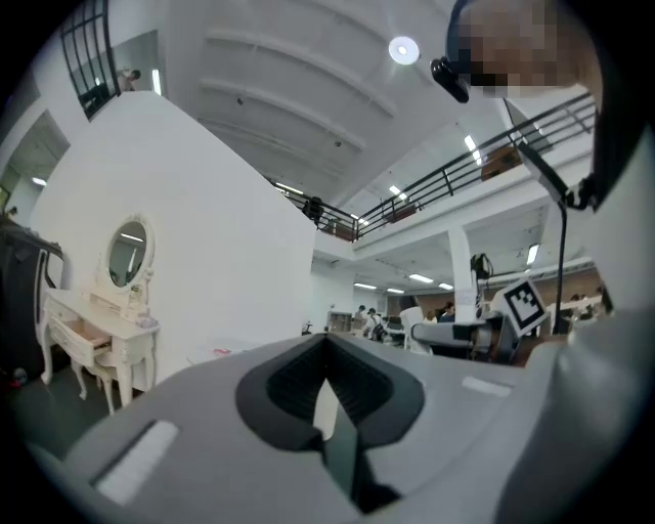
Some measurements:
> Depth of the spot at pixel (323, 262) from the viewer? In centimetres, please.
about 469.0 centimetres
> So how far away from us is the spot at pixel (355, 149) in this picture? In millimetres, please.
about 4277 millimetres
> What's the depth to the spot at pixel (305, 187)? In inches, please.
about 240.6 inches
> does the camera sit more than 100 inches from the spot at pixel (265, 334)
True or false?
false
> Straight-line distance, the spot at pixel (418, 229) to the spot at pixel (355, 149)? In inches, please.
about 140.9 inches
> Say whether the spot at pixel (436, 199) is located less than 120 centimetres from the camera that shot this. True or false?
false
